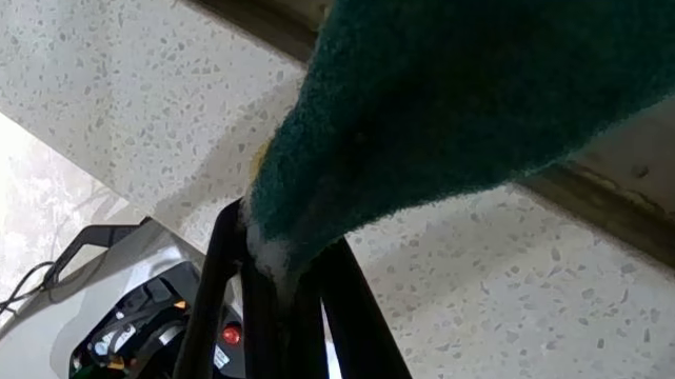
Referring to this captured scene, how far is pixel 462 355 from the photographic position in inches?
11.79

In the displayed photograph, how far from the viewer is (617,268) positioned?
285 mm

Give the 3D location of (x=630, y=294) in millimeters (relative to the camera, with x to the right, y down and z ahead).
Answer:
(110, 41, 284)

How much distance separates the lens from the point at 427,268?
301mm

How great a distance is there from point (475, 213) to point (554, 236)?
0.031 m

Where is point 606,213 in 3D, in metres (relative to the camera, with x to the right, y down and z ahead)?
(0.140, 0.014, 0.397)

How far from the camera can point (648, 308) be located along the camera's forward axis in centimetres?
28.3

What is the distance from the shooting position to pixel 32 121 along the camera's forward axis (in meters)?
0.348

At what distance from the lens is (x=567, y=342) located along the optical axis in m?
0.289

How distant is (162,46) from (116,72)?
1.14 inches

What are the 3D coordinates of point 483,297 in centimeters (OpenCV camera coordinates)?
(5.9, 4.6, 29.6)

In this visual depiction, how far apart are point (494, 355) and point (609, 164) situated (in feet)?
0.765

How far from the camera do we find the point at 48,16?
1.120 ft

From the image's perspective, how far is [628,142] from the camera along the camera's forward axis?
481 millimetres

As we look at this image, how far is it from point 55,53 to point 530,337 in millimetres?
265

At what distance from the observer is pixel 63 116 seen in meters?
0.342

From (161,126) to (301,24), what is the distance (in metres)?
0.218

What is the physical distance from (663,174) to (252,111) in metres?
0.293
